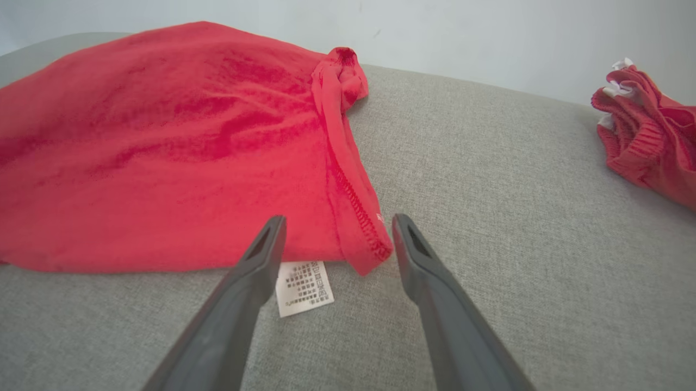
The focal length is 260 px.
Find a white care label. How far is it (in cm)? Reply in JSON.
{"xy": [304, 286], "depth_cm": 13.3}
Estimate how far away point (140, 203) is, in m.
0.16
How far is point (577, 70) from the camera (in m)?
0.39
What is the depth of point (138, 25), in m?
0.57
